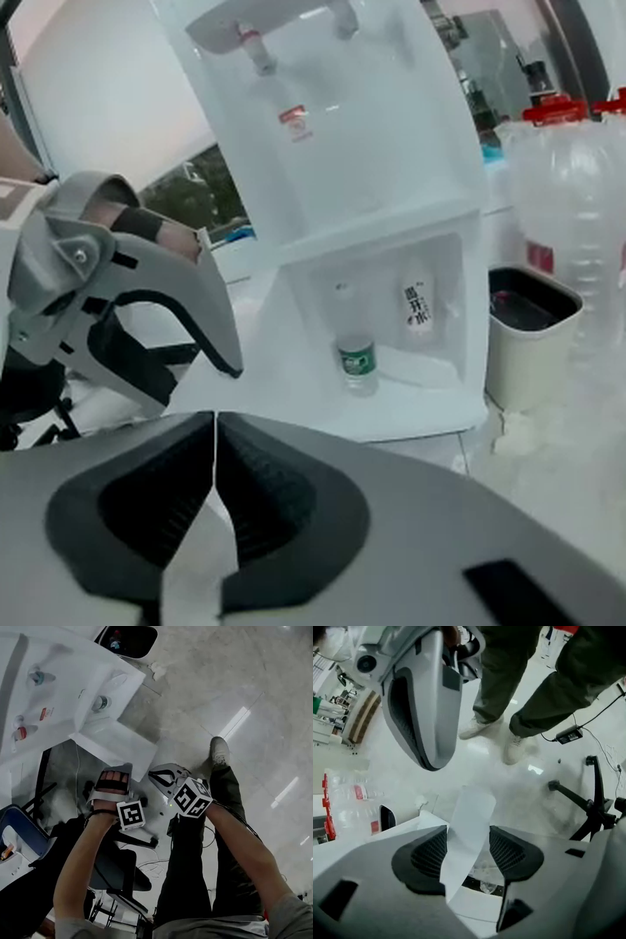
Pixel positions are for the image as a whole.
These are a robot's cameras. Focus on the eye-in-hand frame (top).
Query: Which is the more faraway one, the small bottle at pixel (x=357, y=363) or point (x=85, y=334)? Use a full sentence.
Result: Out of the small bottle at pixel (x=357, y=363) and point (x=85, y=334), the one further from the camera is the small bottle at pixel (x=357, y=363).
Query: For this image, is point (x=325, y=356) less than 600 mm away from the camera? Reply YES or NO.
Result: YES
Query: Estimate depth: point (x=323, y=128). [millimetres] Use a full sentence.
Result: As far as I can tell, point (x=323, y=128) is 294 mm from the camera.
Query: Let me know whether point (x=96, y=354) is farther from the camera than 200 mm. Reply YES or NO.
Result: NO
Query: What is the true 3D distance from the small bottle at pixel (x=357, y=363) to point (x=85, y=334)? [millimetres] Use a full sentence.
Result: In the real scene, the small bottle at pixel (x=357, y=363) and point (x=85, y=334) are separated by 442 mm, point to point.
Query: Which one is more in the foreground, point (x=239, y=243) or point (x=370, y=82)? Use a full sentence.
Result: Weighing point (x=239, y=243) against point (x=370, y=82) for camera distance, the nearer is point (x=370, y=82).
Query: how far away is point (x=325, y=257) from the camera in this shot
[millimetres] Use a full sentence.
Result: In this image, the depth of point (x=325, y=257) is roughly 349 mm.
